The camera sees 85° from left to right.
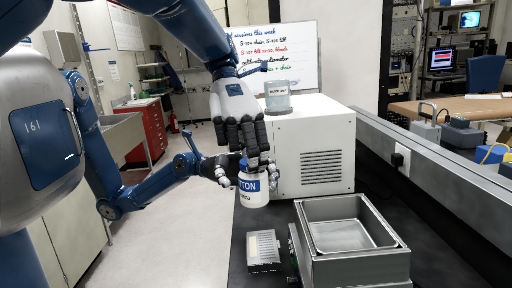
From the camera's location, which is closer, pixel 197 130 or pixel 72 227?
pixel 72 227

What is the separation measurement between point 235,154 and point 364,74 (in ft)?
9.797

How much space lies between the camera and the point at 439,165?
0.680 meters

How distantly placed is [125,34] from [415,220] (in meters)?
4.705

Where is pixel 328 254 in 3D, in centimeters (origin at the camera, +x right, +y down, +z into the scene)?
(12.9, 19.6, 49.4)

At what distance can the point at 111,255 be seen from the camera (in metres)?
2.191

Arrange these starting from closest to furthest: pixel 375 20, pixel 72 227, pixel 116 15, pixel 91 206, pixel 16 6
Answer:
pixel 16 6 < pixel 72 227 < pixel 91 206 < pixel 375 20 < pixel 116 15

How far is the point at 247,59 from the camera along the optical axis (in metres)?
2.862

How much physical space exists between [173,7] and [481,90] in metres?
4.175

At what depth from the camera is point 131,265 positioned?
81.13 inches

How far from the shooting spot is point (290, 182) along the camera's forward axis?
96.2 cm

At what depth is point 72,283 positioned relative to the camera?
1.760 m

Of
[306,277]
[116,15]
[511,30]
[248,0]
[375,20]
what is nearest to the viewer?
[306,277]

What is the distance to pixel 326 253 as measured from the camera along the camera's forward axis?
0.493 m

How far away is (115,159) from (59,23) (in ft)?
5.214

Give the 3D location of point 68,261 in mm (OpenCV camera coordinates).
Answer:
(-1177, 738, 1743)

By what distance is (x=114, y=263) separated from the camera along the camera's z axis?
6.886ft

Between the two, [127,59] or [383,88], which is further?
[127,59]

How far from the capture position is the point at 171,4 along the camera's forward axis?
0.389 meters

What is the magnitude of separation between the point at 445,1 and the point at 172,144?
4.926 m

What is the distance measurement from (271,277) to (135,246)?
1980 millimetres

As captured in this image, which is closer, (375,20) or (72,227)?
(72,227)

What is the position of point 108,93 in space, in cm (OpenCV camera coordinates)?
(-193.7, -66.3, 364.7)
